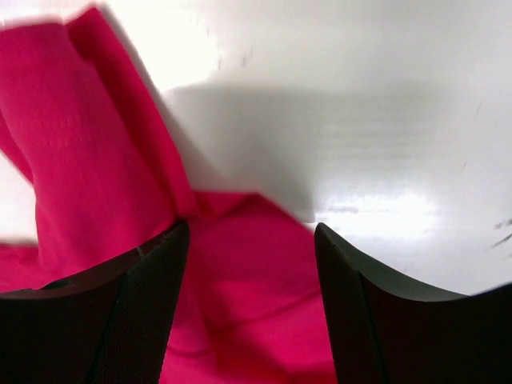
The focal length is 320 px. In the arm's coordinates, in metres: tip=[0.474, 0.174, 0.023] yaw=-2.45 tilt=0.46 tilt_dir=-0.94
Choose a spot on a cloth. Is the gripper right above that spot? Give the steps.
Cloth: at (84, 134)
Going straight down, the gripper lands at: (250, 225)
Gap right in the picture ≈ -0.063 m
Gap up in the picture ≈ 0.049 m
Picture right, in the arm's axes = (cos(yaw), sin(yaw)) = (cos(-2.45), sin(-2.45)) = (-0.770, -0.638)
Picture up, in the arm's axes = (-sin(yaw), cos(yaw)) = (0.638, -0.770)
Move = gap right × picture right + gap up × picture up = -0.063 × (-0.770, -0.638) + 0.049 × (0.638, -0.770) = (0.080, 0.002) m
Target = tip + move = (0.474, 0.174) + (0.080, 0.002) = (0.554, 0.176) m
Distance to move = √(0.080² + 0.002²) = 0.080 m
Lined up (within 0.02 m)? 0.080 ≥ 0.02, so no
